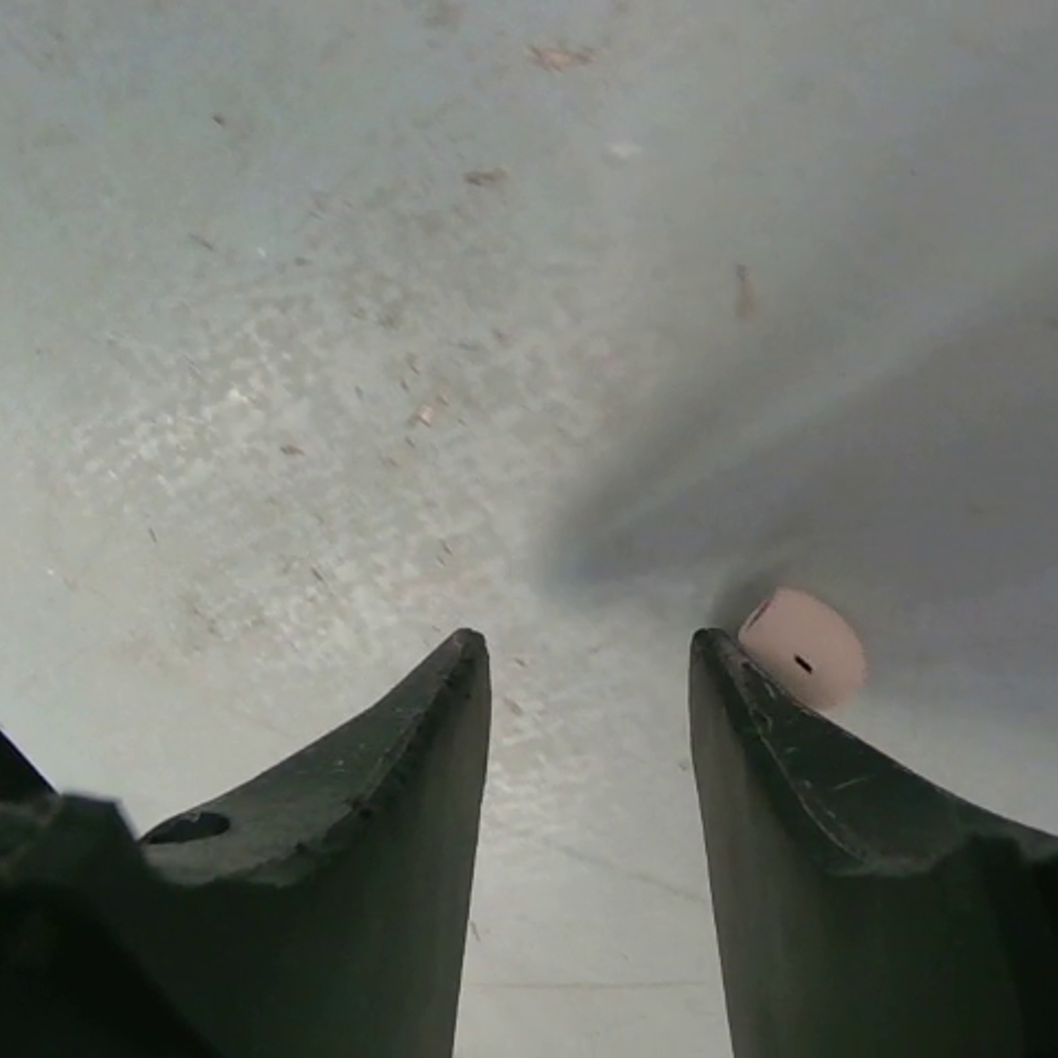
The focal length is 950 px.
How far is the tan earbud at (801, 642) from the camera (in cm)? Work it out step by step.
Physical size ≈ 2.0 cm
Opposite edges: (761, 602), (855, 696)
Size in pixels = √((855 − 761)² + (696 − 602)²) = 133 px
Depth = focal length × physical size ÷ size in pixels = 950 × 2.0 ÷ 133 = 14.3 cm
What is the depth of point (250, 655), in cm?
19.7
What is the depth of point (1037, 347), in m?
0.11
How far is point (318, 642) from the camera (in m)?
0.19
